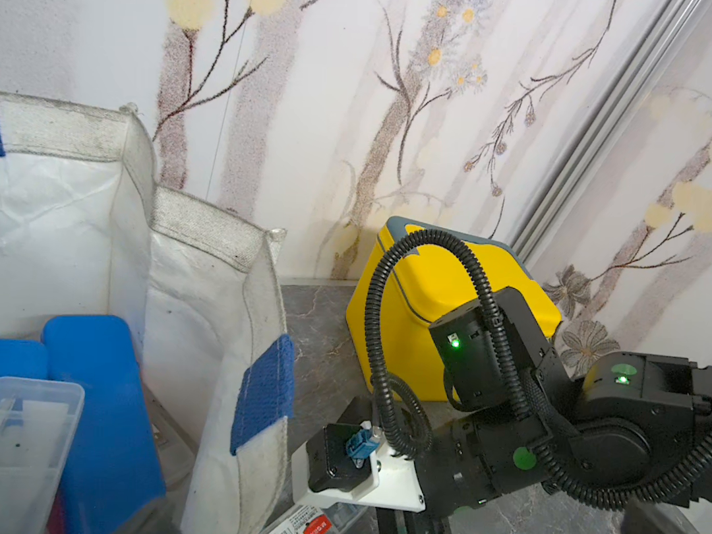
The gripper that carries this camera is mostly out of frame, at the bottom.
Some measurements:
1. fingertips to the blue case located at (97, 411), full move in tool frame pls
18.3 cm to the left / 10.5 cm down / 14.1 cm forward
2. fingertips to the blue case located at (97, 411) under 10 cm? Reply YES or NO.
NO
